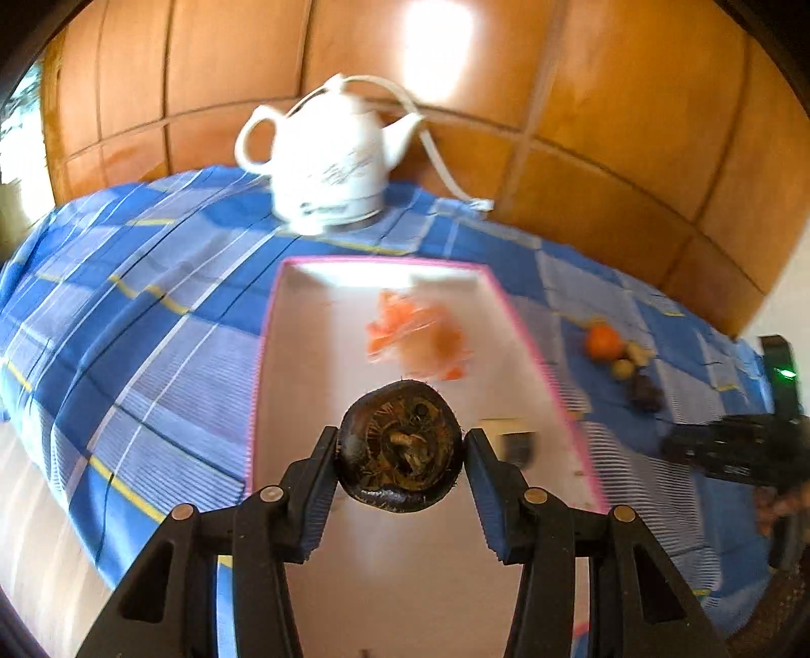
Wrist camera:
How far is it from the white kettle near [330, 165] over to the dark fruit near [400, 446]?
roughly 308 millimetres
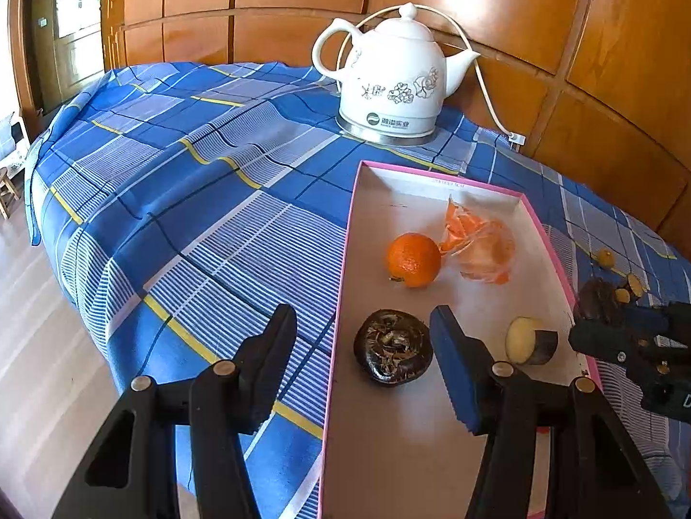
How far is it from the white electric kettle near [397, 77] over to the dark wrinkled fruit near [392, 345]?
roughly 309 millimetres
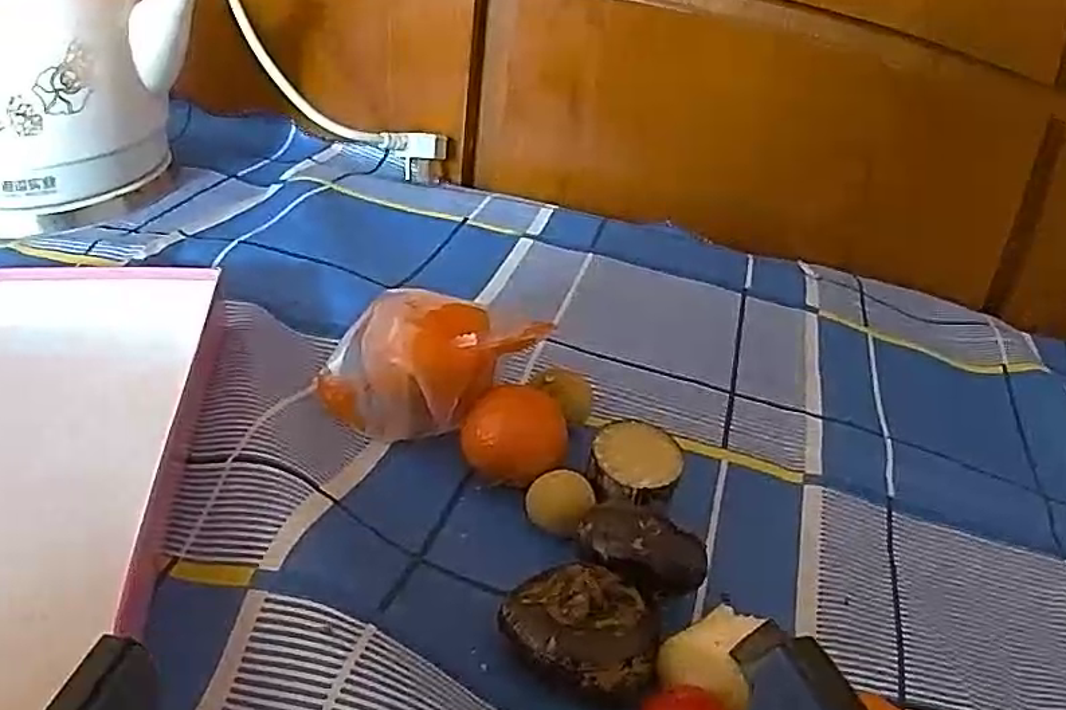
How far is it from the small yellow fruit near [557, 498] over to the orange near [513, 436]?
roughly 27 millimetres
